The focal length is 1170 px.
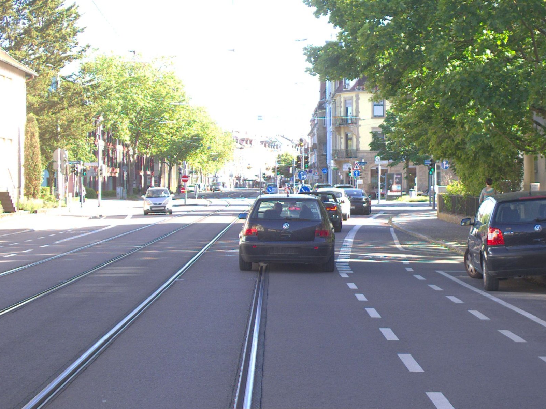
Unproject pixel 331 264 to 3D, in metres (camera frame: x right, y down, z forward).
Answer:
(1.00, 1.03, 20.01)

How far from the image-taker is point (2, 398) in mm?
8519

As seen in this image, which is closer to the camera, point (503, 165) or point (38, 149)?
point (503, 165)

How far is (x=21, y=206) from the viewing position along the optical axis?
180 feet

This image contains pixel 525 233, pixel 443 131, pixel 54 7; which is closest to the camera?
pixel 525 233

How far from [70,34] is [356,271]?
48.7m

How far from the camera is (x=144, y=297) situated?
16198 mm

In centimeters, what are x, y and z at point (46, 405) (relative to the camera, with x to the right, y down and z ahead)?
(-161, 142, 834)

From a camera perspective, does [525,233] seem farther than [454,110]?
No

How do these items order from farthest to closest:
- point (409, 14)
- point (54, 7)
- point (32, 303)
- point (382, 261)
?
point (54, 7), point (409, 14), point (382, 261), point (32, 303)

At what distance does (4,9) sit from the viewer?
65.7 metres

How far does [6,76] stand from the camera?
188 ft

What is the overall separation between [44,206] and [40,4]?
51.9 ft

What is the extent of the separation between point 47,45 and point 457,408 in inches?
2392

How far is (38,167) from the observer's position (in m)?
61.7

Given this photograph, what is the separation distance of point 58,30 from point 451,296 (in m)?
52.2

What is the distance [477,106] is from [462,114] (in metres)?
0.58

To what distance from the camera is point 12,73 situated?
58.2 m

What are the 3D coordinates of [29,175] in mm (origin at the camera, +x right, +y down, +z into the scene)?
(-12807, -1536, 61819)

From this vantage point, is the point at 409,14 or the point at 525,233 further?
the point at 409,14

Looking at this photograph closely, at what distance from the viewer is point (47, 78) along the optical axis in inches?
2634

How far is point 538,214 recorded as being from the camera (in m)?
17.3

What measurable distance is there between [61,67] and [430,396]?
200 ft
